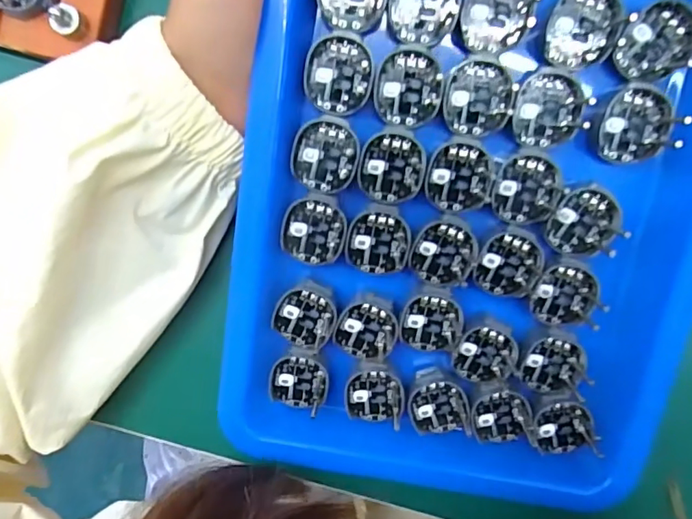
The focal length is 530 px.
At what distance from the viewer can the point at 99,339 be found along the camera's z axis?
8.51 inches

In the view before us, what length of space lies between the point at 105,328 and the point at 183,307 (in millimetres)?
34

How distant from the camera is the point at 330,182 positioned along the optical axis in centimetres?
20.8

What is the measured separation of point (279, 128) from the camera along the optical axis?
19.6cm

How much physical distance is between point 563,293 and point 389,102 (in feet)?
0.341

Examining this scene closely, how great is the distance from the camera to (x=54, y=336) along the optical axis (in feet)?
0.666

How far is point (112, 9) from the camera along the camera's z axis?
22.1cm

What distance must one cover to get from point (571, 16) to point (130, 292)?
0.198 m

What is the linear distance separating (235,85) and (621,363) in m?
0.186

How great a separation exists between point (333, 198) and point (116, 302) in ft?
0.318

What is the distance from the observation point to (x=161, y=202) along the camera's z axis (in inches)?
7.94

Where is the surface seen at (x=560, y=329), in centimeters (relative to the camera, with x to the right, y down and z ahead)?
(8.9, 2.9, 21.9)

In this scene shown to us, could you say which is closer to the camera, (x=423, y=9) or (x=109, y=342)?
(x=423, y=9)

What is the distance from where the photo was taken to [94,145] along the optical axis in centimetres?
17.2

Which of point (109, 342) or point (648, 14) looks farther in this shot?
point (109, 342)

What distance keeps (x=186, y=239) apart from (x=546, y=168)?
5.73 inches

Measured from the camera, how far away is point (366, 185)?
0.208 meters

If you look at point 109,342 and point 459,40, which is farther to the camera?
point 109,342

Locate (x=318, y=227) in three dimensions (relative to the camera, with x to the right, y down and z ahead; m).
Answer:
(-0.011, -0.013, 0.213)

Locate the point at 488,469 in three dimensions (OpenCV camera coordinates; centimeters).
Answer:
(6.3, 9.3, 23.4)

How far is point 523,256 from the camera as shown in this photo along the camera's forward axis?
0.212 meters
